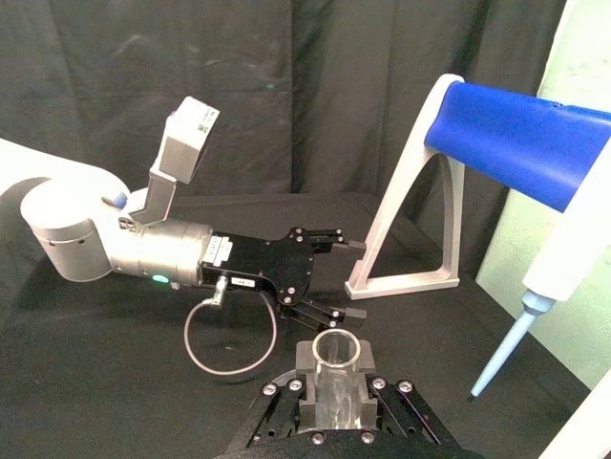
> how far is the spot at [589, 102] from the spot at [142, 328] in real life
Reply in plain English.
The segment joining the spot at [142, 328] and the spot at [589, 102] has a length of 803 millimetres.
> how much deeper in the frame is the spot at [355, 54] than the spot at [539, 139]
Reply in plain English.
Taking the spot at [539, 139] as the reference, the spot at [355, 54] is farther away by 410 millimetres.
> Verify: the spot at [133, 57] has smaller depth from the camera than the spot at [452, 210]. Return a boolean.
false
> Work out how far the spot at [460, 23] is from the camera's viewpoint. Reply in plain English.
The distance between the camera and the spot at [460, 23] comes out to 689 millimetres.
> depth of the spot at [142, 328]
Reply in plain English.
Measured from the camera, the spot at [142, 328] is 418 millimetres away.
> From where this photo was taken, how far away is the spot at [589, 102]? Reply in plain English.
From where the picture was taken, the spot at [589, 102] is about 662 millimetres away.
